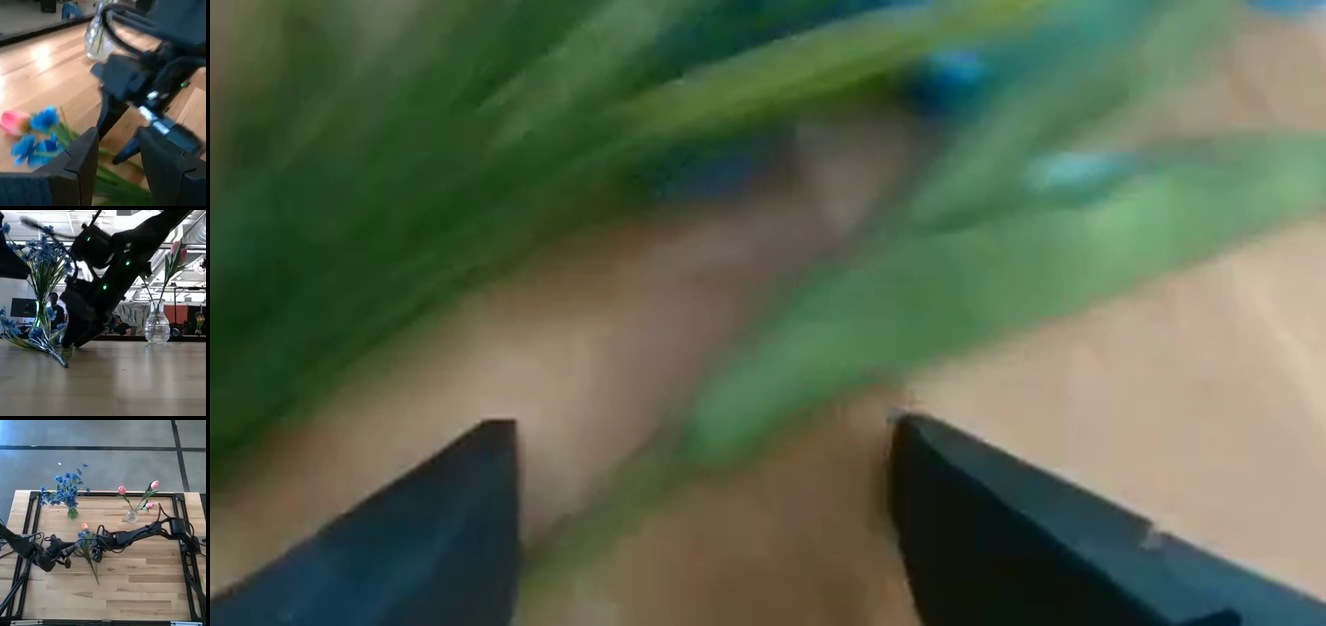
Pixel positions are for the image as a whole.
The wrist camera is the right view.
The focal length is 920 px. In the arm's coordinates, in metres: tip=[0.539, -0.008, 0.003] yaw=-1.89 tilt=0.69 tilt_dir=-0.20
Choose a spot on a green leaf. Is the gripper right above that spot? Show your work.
Green leaf: at (986, 274)
Spot straight below the gripper: (722, 456)
Error right in the picture ≈ 0.031 m
Error up in the picture ≈ 0.019 m
Picture right, in the arm's axes = (cos(yaw), sin(yaw)) = (cos(-1.89), sin(-1.89)) = (-0.314, -0.949)
Picture up, in the arm's axes = (-sin(yaw), cos(yaw)) = (0.949, -0.314)
Move = error right × picture right + error up × picture up = 0.031 × (-0.314, -0.949) + 0.019 × (0.949, -0.314) = (0.008, -0.035) m
New position = tip + move = (0.539, -0.008) + (0.008, -0.035) = (0.547, -0.043) m
Distance to move = √(0.008² + (-0.035)²) = 0.036 m
Lined up (within 0.02 m)? 0.036 ≥ 0.02, so no
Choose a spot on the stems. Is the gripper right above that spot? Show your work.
Stems: at (292, 300)
Spot straight below the gripper: (722, 456)
Error right in the picture ≈ -0.052 m
Error up in the picture ≈ 0.018 m
Picture right, in the arm's axes = (cos(yaw), sin(yaw)) = (cos(-1.89), sin(-1.89)) = (-0.314, -0.949)
Picture up, in the arm's axes = (-sin(yaw), cos(yaw)) = (0.949, -0.314)
Move = error right × picture right + error up × picture up = -0.052 × (-0.314, -0.949) + 0.018 × (0.949, -0.314) = (0.033, 0.044) m
New position = tip + move = (0.539, -0.008) + (0.033, 0.044) = (0.572, 0.036) m
Distance to move = √(0.033² + 0.044²) = 0.055 m
Lined up (within 0.02 m)? 0.055 ≥ 0.02, so no
